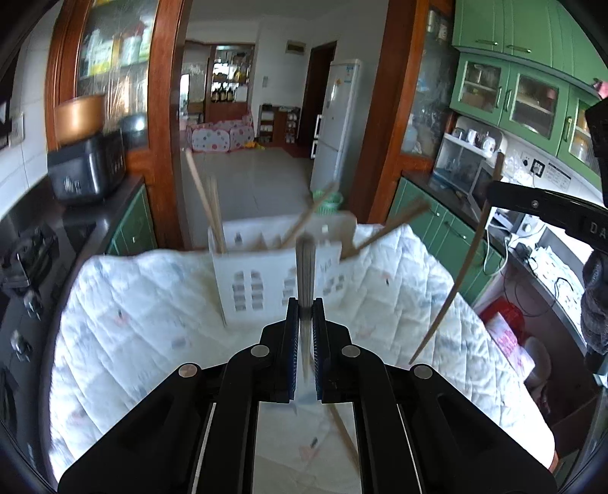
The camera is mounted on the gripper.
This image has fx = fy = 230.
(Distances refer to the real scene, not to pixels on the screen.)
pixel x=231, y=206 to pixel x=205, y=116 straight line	3025 millimetres
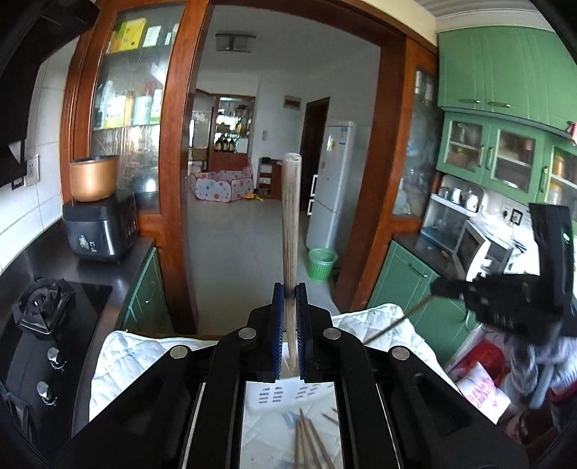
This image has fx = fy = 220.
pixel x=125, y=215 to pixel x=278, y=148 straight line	3895 millimetres
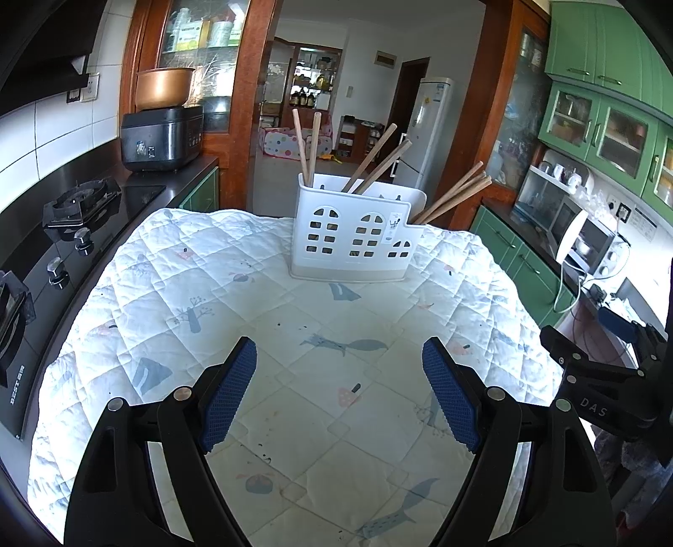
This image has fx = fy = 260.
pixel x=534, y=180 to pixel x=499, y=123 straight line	416 millimetres
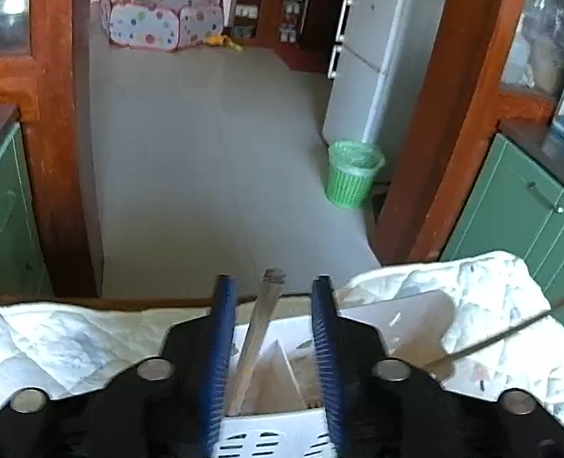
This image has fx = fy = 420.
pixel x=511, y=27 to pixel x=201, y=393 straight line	1288 millimetres
